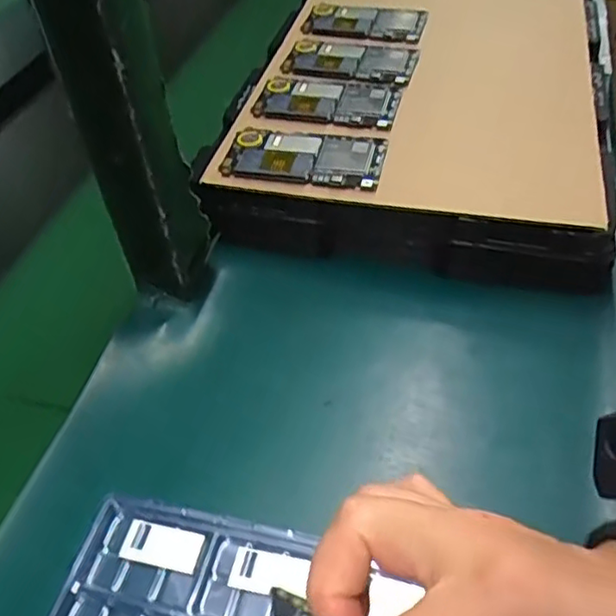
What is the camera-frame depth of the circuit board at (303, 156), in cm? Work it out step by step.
Edge pixels: (228, 150), (383, 165)
True span parallel to the image plane ≈ 12.2 cm
Span in pixels = √((383 − 228)² + (165 − 150)²) = 156 px
Focal length ≈ 620 px
Depth = focal length × true span ÷ span in pixels = 620 × 12.2 ÷ 156 = 48.5 cm
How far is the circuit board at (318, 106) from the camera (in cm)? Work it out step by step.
Edge pixels: (259, 97), (398, 108)
True span parallel to the image plane ≈ 12.1 cm
Span in pixels = √((398 − 259)² + (108 − 97)²) = 139 px
Depth = focal length × true span ÷ span in pixels = 620 × 12.1 ÷ 139 = 54.0 cm
